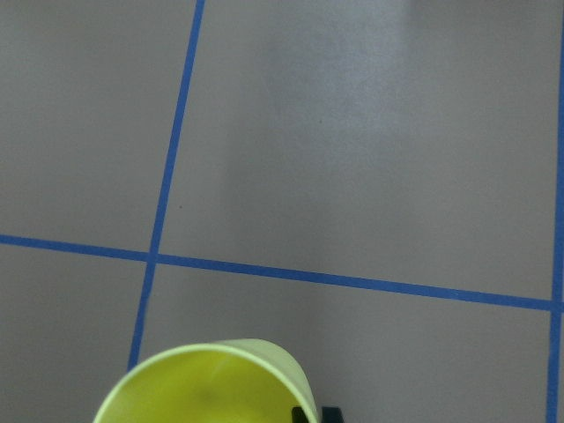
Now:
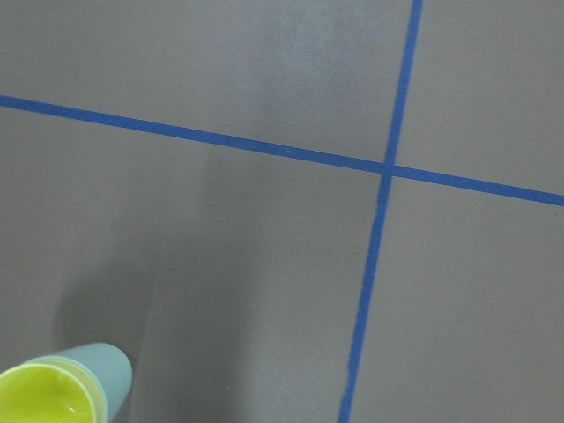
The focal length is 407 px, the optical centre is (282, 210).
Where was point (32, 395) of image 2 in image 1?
out of view
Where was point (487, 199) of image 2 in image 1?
out of view
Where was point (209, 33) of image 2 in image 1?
[372, 189]
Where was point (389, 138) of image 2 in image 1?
[556, 276]
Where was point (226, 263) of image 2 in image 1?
[411, 407]
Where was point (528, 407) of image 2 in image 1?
out of view
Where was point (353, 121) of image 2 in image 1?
[518, 261]
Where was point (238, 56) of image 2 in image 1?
[401, 208]
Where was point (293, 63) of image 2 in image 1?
[453, 210]
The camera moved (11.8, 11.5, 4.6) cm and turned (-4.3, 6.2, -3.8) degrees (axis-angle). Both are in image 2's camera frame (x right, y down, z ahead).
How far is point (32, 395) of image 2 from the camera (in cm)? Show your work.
Same point in image 1: out of view, so can't triangulate
Depth ≈ 29.9 cm
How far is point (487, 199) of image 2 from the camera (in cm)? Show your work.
Same point in image 1: out of view, so can't triangulate
Depth ≈ 37.4 cm
